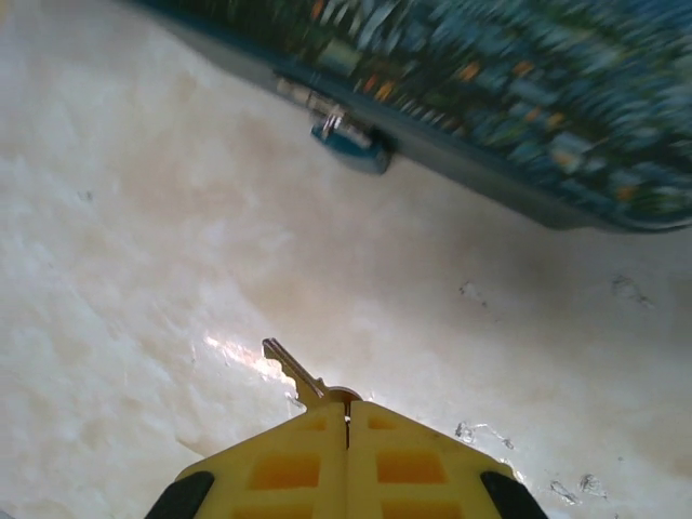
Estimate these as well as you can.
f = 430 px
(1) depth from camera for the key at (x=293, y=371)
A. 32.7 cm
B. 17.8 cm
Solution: B. 17.8 cm
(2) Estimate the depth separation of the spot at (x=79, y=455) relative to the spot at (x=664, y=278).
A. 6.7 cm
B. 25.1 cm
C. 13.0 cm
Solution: A. 6.7 cm
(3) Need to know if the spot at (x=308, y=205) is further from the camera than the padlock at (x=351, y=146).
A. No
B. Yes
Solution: B. Yes
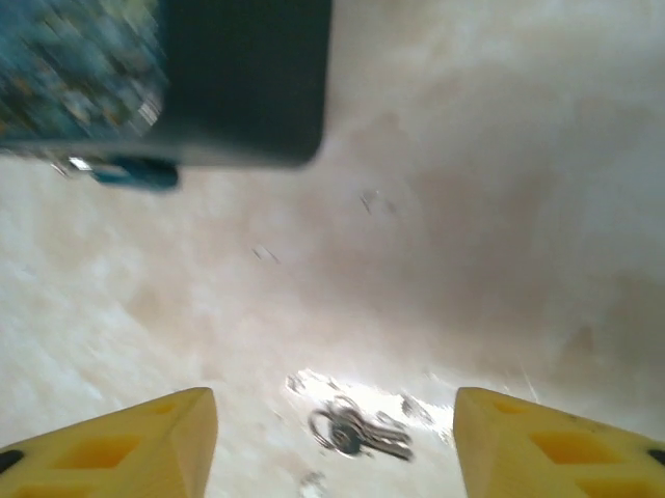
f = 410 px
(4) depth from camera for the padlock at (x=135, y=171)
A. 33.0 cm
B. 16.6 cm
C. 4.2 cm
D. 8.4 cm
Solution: B. 16.6 cm
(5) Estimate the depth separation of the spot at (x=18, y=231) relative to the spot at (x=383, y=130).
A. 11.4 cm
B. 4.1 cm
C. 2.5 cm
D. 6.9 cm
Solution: A. 11.4 cm
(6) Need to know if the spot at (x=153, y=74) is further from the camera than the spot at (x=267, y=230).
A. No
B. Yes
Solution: A. No
